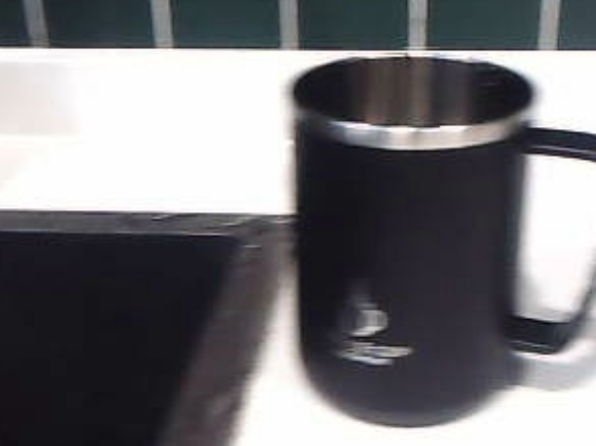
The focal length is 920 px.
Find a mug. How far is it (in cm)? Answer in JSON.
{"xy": [416, 144], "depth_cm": 27.1}
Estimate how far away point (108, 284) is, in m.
0.45
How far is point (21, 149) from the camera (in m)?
0.56
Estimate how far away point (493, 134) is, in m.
0.27
